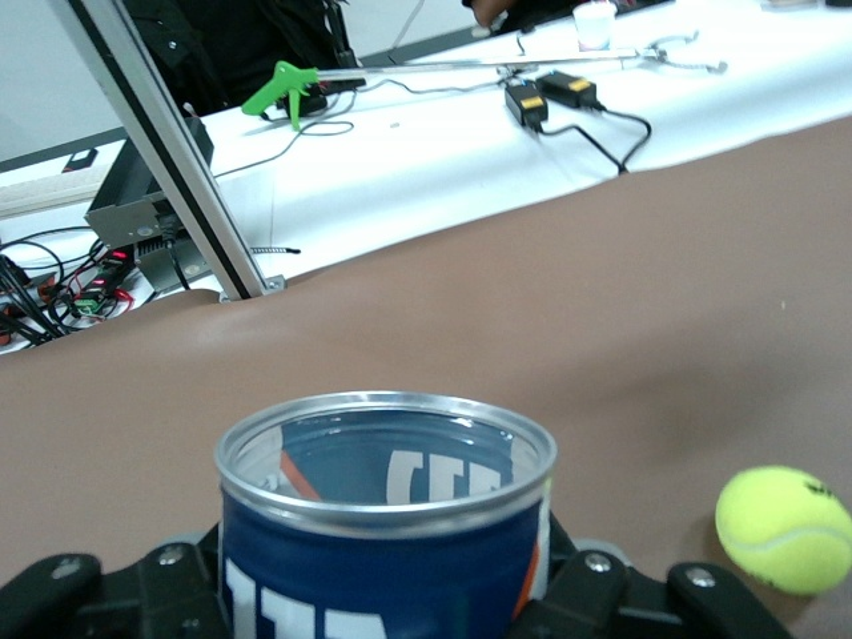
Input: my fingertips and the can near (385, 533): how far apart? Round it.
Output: ~3 inches
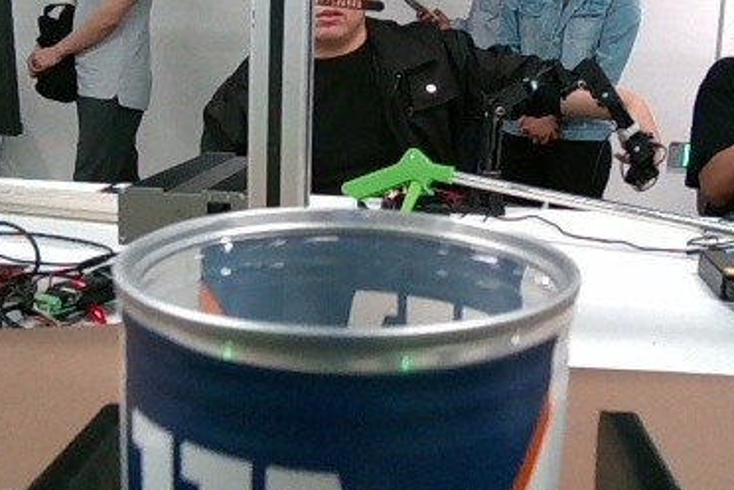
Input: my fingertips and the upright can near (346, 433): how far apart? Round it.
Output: ~3 inches
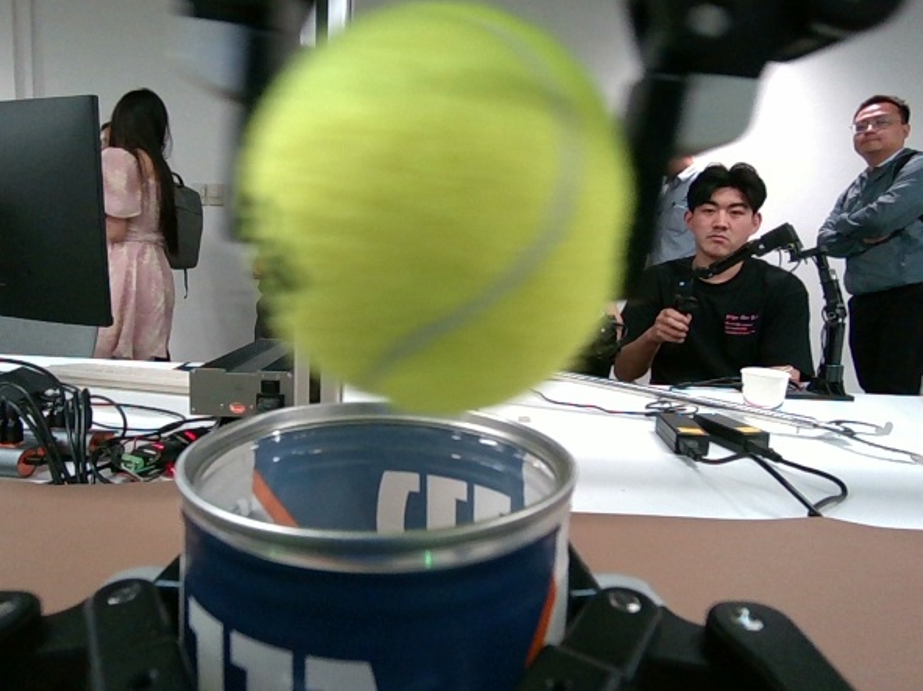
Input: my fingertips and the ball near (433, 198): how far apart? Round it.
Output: ~4 inches
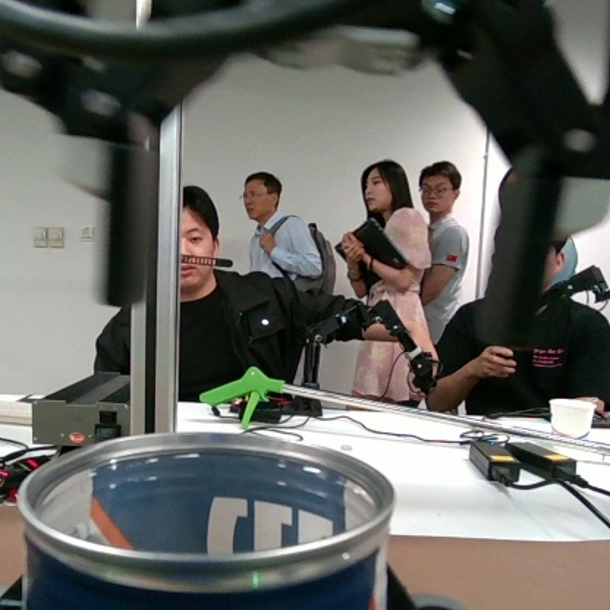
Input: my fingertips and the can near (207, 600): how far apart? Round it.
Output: ~3 inches
